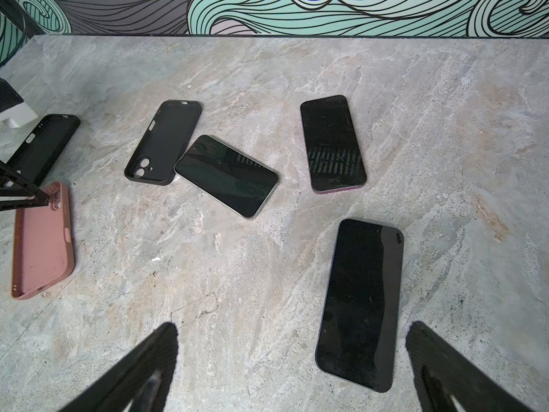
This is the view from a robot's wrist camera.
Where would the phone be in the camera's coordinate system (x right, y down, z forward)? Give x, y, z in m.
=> (0.073, 0.095, 0.235)
